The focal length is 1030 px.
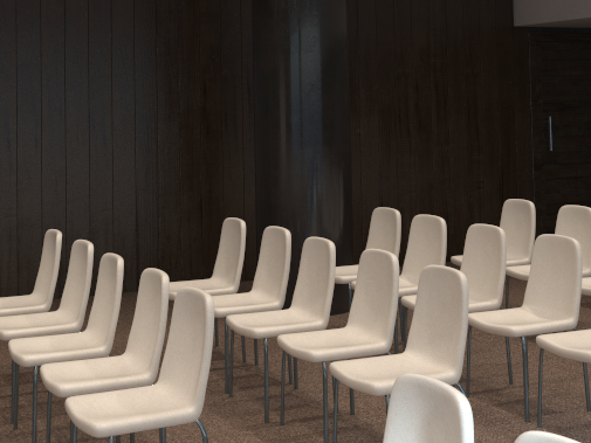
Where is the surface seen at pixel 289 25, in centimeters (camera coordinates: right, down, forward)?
(-4, -154, 799)

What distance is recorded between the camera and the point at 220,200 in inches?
381

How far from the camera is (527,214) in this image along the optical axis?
26.3 feet

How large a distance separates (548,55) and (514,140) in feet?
3.52

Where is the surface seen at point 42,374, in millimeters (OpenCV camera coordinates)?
(-1148, 685, 4777)

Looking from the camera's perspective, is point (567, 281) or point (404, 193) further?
point (404, 193)

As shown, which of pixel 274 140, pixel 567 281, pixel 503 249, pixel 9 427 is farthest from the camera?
pixel 274 140

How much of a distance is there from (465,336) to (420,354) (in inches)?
13.4

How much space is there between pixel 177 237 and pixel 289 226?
170 cm

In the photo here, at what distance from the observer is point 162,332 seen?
470 cm

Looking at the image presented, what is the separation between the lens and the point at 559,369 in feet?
21.8

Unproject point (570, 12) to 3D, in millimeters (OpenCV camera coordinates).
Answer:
(2769, -2099, 10264)

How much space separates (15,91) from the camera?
871 centimetres

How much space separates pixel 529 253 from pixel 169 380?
4.12 metres

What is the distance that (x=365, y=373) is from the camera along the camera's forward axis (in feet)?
15.7

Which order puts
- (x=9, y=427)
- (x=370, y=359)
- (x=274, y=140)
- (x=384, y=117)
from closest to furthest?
(x=370, y=359) < (x=9, y=427) < (x=274, y=140) < (x=384, y=117)

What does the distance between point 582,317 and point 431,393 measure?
5.51 metres

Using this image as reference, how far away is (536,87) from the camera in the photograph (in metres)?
11.2

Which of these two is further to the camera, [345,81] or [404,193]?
[404,193]

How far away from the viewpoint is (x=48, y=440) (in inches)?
196

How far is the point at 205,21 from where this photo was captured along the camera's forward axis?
31.0 feet

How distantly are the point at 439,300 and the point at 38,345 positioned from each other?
2036 millimetres
